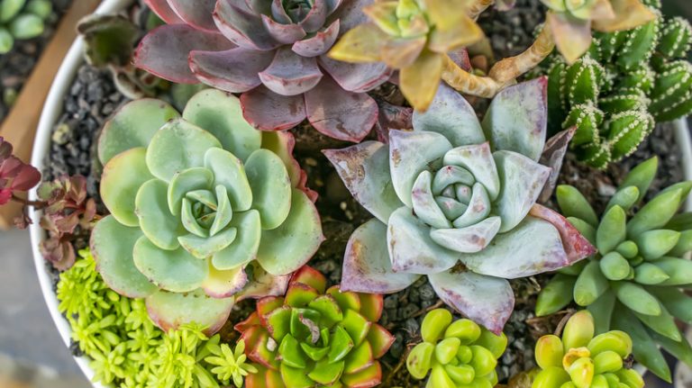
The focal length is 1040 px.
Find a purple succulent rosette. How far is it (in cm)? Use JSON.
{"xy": [458, 203], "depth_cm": 37.6}
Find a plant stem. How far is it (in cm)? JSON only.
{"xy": [524, 58], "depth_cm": 38.6}
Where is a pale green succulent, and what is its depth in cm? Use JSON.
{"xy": [199, 209], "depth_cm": 39.8}
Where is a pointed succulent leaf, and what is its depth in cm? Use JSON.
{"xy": [188, 310], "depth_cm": 40.4}
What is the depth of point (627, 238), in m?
0.427
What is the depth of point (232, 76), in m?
0.386
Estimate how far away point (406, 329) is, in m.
0.421
